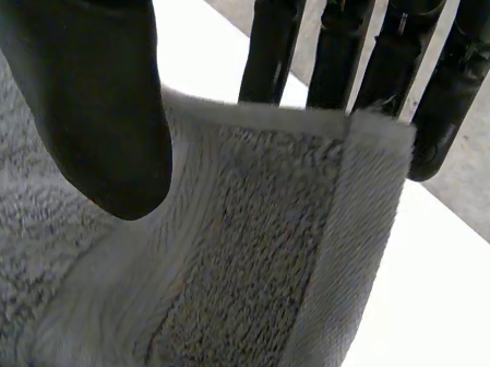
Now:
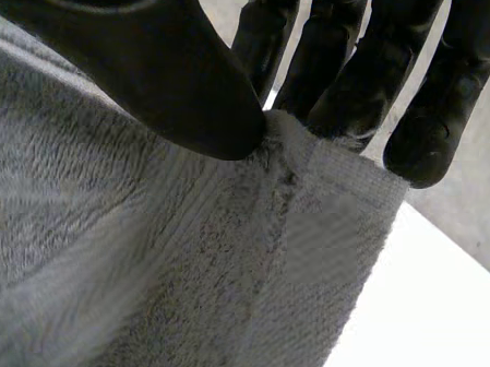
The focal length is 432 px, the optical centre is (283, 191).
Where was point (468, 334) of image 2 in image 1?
[488, 317]
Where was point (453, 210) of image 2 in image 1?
[470, 194]
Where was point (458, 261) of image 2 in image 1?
[475, 245]
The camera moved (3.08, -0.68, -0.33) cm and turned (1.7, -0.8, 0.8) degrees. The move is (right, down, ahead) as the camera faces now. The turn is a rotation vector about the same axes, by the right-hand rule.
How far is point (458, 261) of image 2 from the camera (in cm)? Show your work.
Same point in image 1: (475, 245)
Lens distortion: small
Corrected for the turn = (475, 245) rotated by (-1.7, 0.8, -0.8) degrees = (484, 256)
Shift in x = 484 - 458 = 26 px
Pixels from centre = 484 - 283 = 201 px
Depth = (focal length · move right - pixels from centre · move ahead) / shift = (432 · 3.08 - 201 · (-0.33)) / 26 = (1330.56 - (-66.33)) / 26 = 1396.89 / 26 = 53.7 cm
